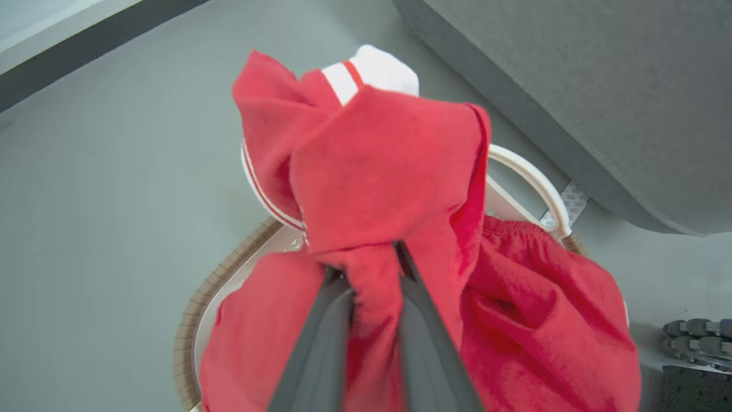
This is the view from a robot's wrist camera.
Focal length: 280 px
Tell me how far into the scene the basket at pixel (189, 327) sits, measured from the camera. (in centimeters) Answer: 19 cm.
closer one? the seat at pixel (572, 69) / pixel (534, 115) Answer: The seat at pixel (572, 69).
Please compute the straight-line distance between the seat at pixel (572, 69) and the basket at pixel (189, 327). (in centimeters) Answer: 41 cm.
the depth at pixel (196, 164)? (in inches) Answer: 15 in.
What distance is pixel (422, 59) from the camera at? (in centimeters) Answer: 46 cm.
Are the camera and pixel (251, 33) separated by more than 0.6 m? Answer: No.
